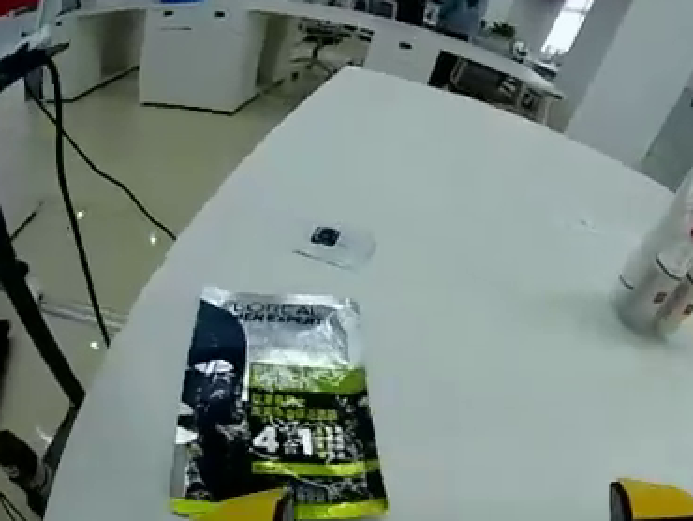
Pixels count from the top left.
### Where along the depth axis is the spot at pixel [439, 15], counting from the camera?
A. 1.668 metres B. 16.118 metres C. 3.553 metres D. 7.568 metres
C. 3.553 metres

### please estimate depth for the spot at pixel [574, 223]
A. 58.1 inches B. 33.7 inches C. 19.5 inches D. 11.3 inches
C. 19.5 inches

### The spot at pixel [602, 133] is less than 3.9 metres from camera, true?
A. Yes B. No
A. Yes

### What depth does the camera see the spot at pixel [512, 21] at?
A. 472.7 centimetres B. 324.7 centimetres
A. 472.7 centimetres

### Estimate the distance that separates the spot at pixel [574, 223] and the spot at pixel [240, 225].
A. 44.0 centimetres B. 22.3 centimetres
A. 44.0 centimetres

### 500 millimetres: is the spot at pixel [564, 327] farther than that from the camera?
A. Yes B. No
B. No

